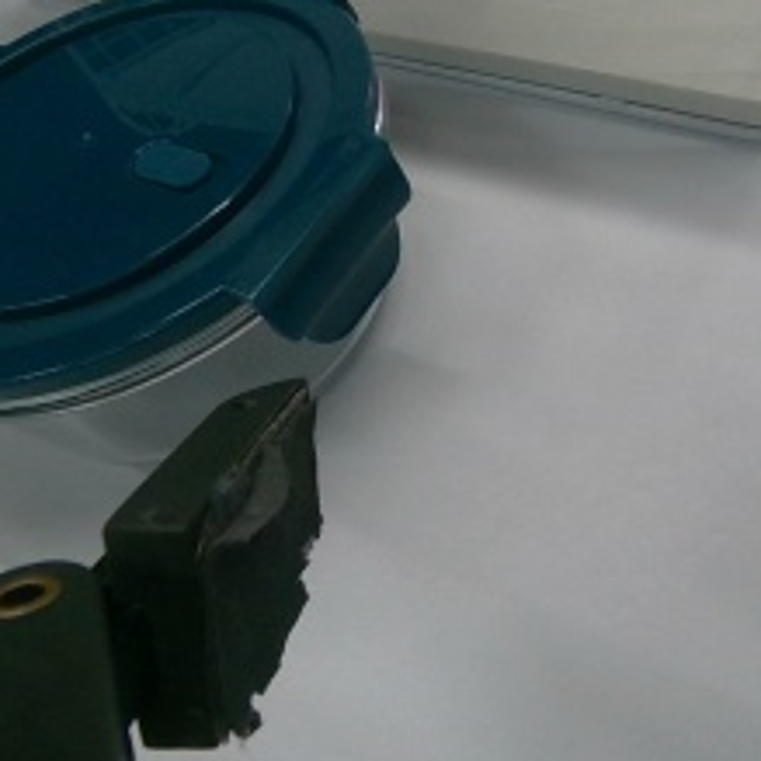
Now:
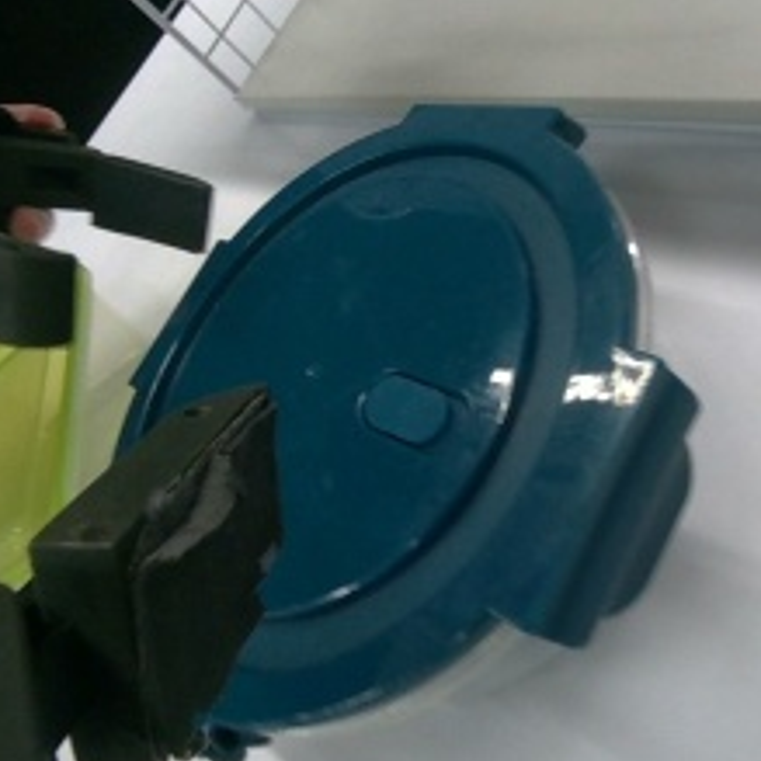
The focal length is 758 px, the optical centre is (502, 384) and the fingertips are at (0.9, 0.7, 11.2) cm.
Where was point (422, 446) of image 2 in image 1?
[182, 190]
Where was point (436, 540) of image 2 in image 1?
[182, 255]
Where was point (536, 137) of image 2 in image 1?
[320, 4]
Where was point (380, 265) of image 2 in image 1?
[164, 74]
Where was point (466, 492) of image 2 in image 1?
[216, 222]
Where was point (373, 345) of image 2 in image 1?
[149, 123]
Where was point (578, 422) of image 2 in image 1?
[319, 169]
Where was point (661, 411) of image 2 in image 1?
[383, 180]
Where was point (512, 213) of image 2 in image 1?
[289, 52]
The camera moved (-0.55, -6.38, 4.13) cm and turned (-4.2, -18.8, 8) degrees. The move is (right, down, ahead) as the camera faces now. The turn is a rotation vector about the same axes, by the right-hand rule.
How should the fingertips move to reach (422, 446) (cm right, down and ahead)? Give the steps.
In image 1: (182, 190)
Lens distortion: small
Corrected for the turn = (182, 190) rotated by (4.2, 18.8, -8) degrees = (419, 175)
Shift in y = 175 - 446 = -271 px
Pixels from centre = 175 - 384 = -209 px
Depth = (focal length * move down - pixels from centre * move ahead) / shift = (758 * (-6.38) - (-209) * 4.13) / (-271) = (-4836.04 - (-863.17)) / (-271) = -3972.87 / (-271) = 14.7 cm
Right of the camera = (x - centre x) * depth / focal length = (422 - 502) * 14.7 / 758 = -1.6 cm
Down from the camera = (y - centre y) * depth / focal length = (446 - 384) * 14.7 / 758 = 1.2 cm
Offset = (right, down, depth) - fingertips = (-1.6, 1.2, 14.7) - (0.9, 0.7, 11.2) = (-2.5, 0.5, 3.5) cm
Would the fingertips close on that exact spot? no
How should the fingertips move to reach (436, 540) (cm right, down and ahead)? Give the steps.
In image 1: (182, 255)
Lens distortion: small
Corrected for the turn = (182, 255) rotated by (4.2, 18.8, -8) degrees = (428, 236)
Shift in y = 236 - 540 = -304 px
Pixels from centre = 236 - 384 = -148 px
Depth = (focal length * move down - pixels from centre * move ahead) / shift = (758 * (-6.38) - (-148) * 4.13) / (-304) = (-4836.04 - (-611.24)) / (-304) = -4224.8 / (-304) = 13.9 cm
Right of the camera = (x - centre x) * depth / focal length = (436 - 502) * 13.9 / 758 = -1.2 cm
Down from the camera = (y - centre y) * depth / focal length = (540 - 384) * 13.9 / 758 = 2.9 cm
Offset = (right, down, depth) - fingertips = (-1.2, 2.9, 13.9) - (0.9, 0.7, 11.2) = (-2.1, 2.2, 2.7) cm
Would the fingertips close on that exact spot? no
